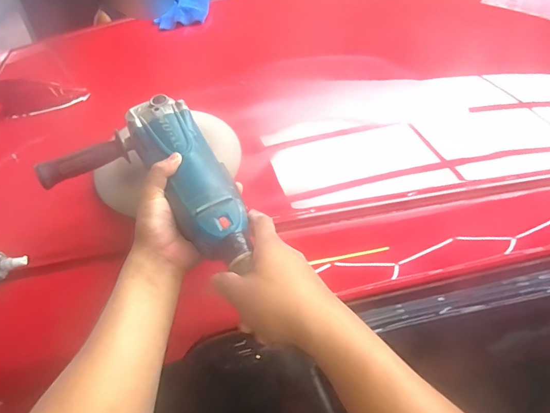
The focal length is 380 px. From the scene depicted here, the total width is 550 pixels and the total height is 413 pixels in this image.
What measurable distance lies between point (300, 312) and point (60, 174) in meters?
0.38

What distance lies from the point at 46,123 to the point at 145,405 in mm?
589

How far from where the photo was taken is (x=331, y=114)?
2.699 ft

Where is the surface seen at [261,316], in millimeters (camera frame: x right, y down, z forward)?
(-11, 84, 300)

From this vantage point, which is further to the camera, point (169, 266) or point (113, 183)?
point (113, 183)

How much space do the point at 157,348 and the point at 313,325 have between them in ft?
0.59

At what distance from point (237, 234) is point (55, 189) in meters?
0.36

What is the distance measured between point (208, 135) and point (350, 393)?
443 millimetres

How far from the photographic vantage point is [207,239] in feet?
1.29

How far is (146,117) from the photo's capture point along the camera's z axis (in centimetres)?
48.6

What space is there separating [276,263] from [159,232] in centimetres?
15.6

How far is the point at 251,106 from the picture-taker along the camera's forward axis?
779 millimetres

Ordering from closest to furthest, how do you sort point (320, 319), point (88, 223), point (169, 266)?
point (320, 319)
point (169, 266)
point (88, 223)

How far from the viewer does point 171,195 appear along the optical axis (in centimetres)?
43.4

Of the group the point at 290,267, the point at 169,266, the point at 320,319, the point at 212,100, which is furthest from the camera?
the point at 212,100

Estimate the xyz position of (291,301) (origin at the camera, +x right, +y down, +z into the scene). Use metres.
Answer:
(0.012, 0.071, 0.293)

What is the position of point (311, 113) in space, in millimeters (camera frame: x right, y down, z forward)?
(77, -197, 812)

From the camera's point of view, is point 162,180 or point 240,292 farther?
point 162,180

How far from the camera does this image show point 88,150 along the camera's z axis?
19.42 inches

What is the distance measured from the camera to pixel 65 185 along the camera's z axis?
0.57 meters

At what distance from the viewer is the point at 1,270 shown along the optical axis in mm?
499

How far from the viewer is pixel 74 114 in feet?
2.36

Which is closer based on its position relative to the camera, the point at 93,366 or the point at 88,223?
the point at 93,366
